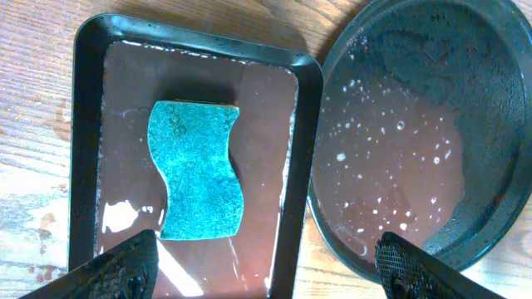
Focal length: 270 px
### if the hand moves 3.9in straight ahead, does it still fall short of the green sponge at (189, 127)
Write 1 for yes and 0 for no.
1

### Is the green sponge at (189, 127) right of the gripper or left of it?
Left

